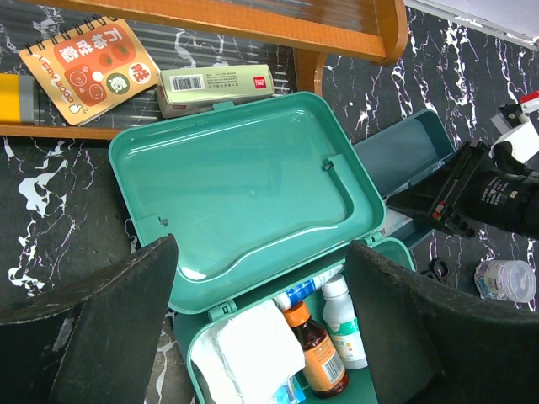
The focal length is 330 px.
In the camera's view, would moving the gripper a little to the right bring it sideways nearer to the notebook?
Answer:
no
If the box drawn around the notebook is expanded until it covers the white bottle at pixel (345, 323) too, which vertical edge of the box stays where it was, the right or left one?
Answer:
left
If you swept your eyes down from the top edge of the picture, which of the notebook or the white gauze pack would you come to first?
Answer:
the notebook
